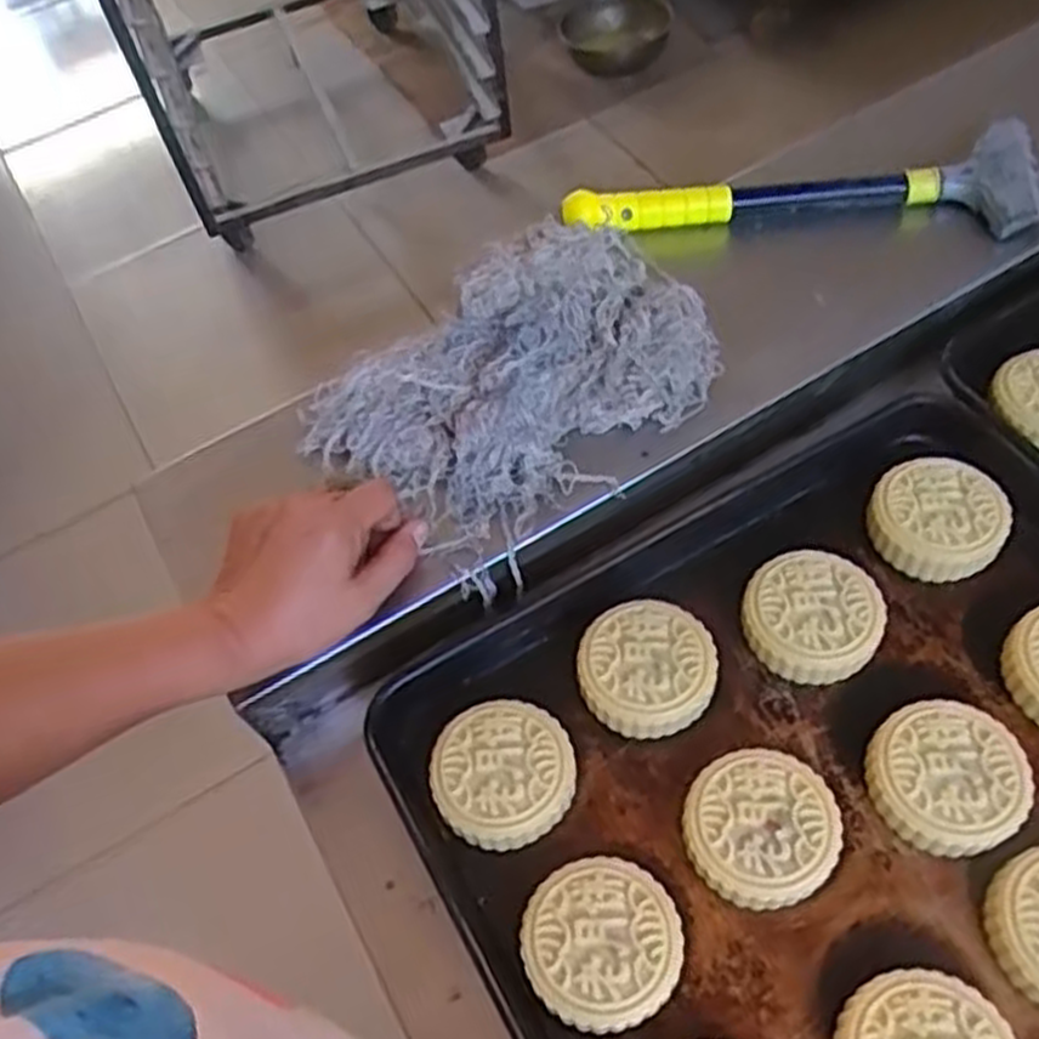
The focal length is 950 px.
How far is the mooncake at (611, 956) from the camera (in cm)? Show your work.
Edge pixels: (599, 855), (599, 1036)
True size ≈ 8.2 cm
Size in pixels = 1036 - 855 = 181 px
Distance = focal length · true size / size in pixels = 950 · 8.2 / 181 = 43.0 cm
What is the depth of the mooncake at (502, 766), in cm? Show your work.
Edge pixels: (502, 699), (502, 852)
True size ≈ 7.7 cm
Size in pixels = 852 - 699 = 153 px
Distance = focal length · true size / size in pixels = 950 · 7.7 / 153 = 47.8 cm
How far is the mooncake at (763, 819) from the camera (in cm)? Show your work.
Edge pixels: (759, 747), (759, 911)
True size ≈ 7.9 cm
Size in pixels = 911 - 747 = 164 px
Distance = focal length · true size / size in pixels = 950 · 7.9 / 164 = 45.8 cm
